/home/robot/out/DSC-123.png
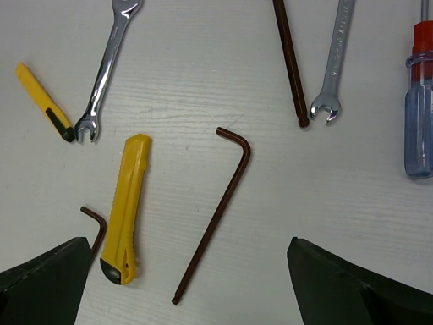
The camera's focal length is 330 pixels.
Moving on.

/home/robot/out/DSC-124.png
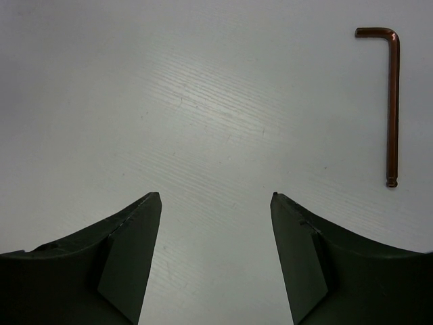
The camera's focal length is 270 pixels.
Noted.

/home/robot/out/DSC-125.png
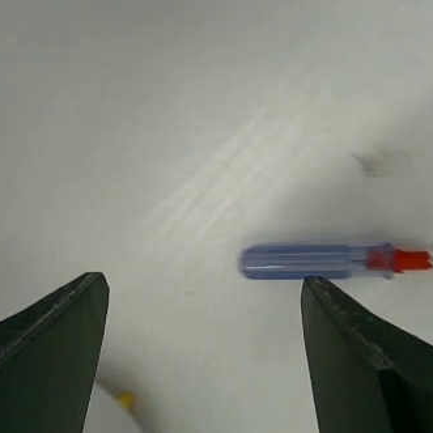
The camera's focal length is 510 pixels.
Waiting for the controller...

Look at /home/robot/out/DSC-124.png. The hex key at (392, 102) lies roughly 212 millimetres from the fingertips.
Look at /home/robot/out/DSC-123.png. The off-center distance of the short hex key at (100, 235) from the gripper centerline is 76 millimetres left.
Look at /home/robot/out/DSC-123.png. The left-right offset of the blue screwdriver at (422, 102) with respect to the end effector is 152 millimetres right.
